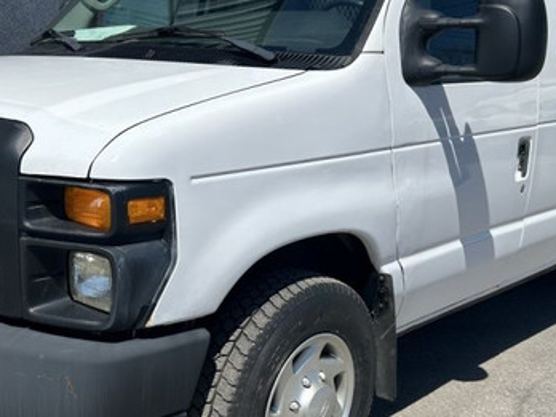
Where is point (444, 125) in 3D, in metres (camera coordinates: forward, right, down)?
(3.26, 0.66, -0.33)

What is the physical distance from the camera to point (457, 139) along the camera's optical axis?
3348 mm

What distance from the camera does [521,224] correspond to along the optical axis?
3914 millimetres

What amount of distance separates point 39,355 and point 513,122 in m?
2.38

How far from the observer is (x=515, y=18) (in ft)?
9.37

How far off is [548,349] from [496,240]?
1.35 metres

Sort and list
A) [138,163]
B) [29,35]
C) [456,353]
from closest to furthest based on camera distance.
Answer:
[138,163] → [456,353] → [29,35]

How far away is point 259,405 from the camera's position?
2.60 metres

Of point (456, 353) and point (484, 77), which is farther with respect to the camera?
point (456, 353)

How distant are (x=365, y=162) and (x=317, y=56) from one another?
15.9 inches

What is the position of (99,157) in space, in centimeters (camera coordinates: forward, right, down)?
(219, -47, -13)

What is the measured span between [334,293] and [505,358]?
213 cm

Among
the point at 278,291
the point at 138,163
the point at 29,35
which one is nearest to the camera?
the point at 138,163

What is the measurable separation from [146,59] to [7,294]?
110 centimetres

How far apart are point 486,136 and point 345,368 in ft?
3.98

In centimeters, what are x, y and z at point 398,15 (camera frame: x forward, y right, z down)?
(303, 44, -70)

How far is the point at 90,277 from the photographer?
2.26 meters

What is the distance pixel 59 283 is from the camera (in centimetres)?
230

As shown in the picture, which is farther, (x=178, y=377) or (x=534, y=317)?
(x=534, y=317)

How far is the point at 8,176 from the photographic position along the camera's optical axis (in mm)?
2255

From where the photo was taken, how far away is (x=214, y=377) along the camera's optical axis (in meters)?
2.52

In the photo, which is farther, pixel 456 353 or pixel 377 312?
pixel 456 353

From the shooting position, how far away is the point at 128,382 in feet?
7.29
